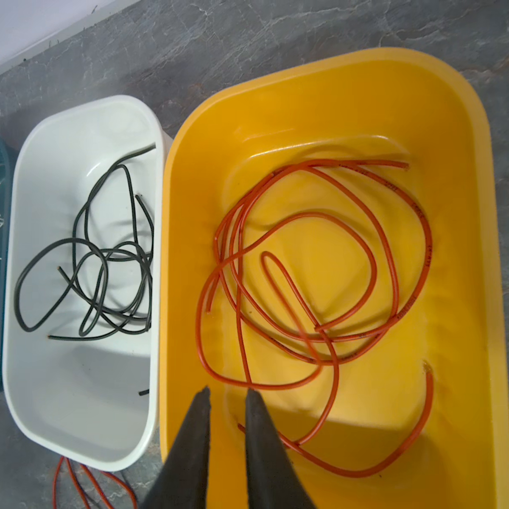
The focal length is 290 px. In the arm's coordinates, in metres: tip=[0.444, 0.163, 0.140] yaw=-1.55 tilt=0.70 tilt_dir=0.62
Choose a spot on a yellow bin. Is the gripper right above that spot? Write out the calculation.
Yellow bin: at (384, 103)
Spot straight below the gripper: (296, 336)
Gap right in the picture ~ 0.059 m
Gap up in the picture ~ 0.130 m
Picture right, in the arm's axes = (cos(yaw), sin(yaw)) = (cos(-1.55), sin(-1.55)) = (0.021, -1.000)
Picture up, in the arm's axes = (-sin(yaw), cos(yaw)) = (1.000, 0.021)
Move = gap right * picture right + gap up * picture up = 0.059 * (0.021, -1.000) + 0.130 * (1.000, 0.021) = (0.131, -0.056) m
Target = tip + move = (0.444, 0.163) + (0.131, -0.056) = (0.575, 0.107) m
Distance to move = sqrt(0.131**2 + (-0.056)**2) = 0.142 m
Lined up (within 0.02 m)? 0.142 >= 0.02, so no
